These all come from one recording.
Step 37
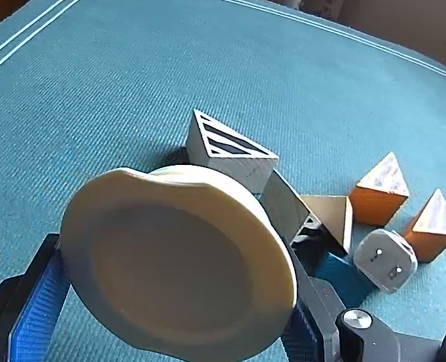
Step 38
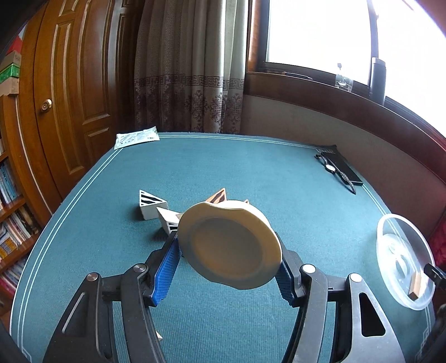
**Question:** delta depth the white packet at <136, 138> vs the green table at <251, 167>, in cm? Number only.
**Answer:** 8.6

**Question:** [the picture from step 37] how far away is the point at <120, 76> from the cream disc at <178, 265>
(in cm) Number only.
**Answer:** 22.5

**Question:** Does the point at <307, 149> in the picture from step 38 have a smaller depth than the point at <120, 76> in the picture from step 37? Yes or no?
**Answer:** No.

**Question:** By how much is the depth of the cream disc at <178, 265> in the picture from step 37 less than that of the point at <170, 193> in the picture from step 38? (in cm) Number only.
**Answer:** 20.5

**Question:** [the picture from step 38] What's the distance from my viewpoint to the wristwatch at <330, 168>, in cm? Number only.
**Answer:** 40.4

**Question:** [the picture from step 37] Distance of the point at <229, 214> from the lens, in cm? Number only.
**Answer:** 8.4

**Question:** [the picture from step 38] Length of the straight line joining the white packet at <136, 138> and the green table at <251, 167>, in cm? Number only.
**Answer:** 35.9

